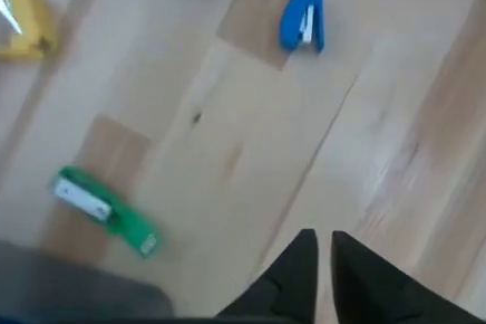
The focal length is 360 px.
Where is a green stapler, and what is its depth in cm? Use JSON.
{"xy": [106, 210], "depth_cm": 21.3}
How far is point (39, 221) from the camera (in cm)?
22.6
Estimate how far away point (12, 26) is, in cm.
20.8
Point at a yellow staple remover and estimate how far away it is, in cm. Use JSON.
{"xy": [23, 15], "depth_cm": 20.3}
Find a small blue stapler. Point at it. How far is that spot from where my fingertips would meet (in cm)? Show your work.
Where the fingertips would meet: pixel (325, 243), depth: about 10.9 cm
Small blue stapler: pixel (301, 19), depth: about 20.7 cm
Forward = object depth - fingertip depth = 20.7 - 10.9 = 9.8 cm
Right of the fingertips: about -0.4 cm
Down from the fingertips: about -11.1 cm
Distance = sqrt(forward^2 + right^2 + down^2) = sqrt(9.8^2 + (-0.4)^2 + (-11.1)^2) = 14.8 cm
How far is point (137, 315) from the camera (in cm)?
23.0
